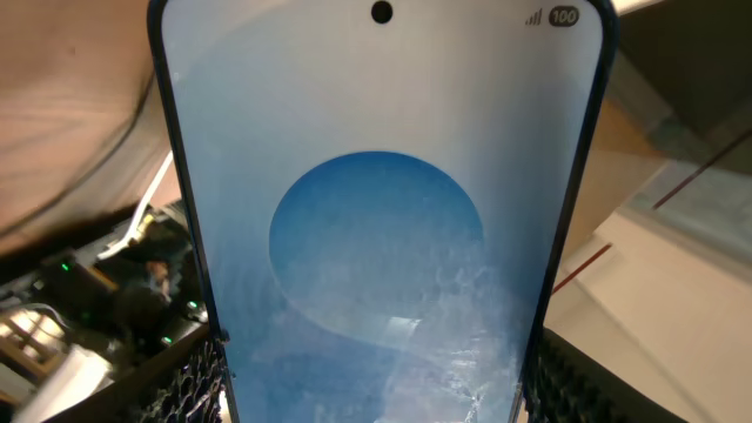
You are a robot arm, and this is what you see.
Query: Tell me how the hand must move, in its own frame, to be at the phone at (382, 121). (Unit: cm)
Result: Right 0.2 centimeters; up 5.6 centimeters; back 0.1 centimeters
